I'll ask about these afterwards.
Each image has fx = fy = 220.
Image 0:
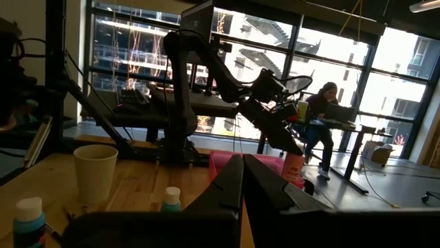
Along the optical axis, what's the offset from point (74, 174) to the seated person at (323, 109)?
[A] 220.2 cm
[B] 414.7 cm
A
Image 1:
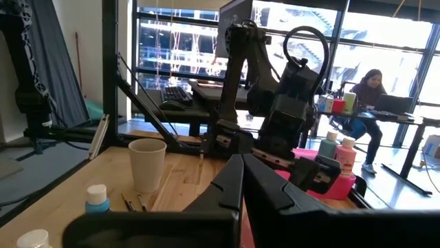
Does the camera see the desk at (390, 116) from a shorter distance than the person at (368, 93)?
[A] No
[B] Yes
B
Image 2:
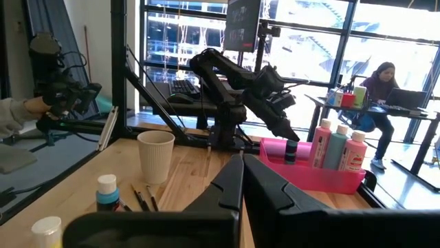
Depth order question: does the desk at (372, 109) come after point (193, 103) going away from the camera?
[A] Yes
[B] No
A
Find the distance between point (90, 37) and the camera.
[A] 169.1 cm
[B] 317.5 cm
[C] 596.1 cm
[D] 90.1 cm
B
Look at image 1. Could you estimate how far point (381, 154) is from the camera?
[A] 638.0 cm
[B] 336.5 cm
B
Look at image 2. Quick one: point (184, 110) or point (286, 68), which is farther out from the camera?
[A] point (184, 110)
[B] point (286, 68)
B
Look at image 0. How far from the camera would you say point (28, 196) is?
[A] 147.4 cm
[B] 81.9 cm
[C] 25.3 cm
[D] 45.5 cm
D
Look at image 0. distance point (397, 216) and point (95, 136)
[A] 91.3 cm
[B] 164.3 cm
A
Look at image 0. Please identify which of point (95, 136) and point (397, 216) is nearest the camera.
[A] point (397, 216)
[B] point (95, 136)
A
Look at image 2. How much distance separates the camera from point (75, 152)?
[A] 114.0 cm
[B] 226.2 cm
B
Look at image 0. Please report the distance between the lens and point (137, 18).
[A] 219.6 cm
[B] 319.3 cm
B
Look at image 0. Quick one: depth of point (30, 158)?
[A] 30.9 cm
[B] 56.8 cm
B
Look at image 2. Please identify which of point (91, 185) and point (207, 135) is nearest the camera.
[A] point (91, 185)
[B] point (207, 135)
A
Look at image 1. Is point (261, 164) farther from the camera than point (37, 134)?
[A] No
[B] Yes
A
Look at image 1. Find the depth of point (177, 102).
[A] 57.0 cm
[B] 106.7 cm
B
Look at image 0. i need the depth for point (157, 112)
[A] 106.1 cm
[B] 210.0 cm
A
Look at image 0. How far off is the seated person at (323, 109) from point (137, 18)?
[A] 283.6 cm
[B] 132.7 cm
A
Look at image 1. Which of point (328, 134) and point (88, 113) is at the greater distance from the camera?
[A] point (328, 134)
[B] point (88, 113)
B
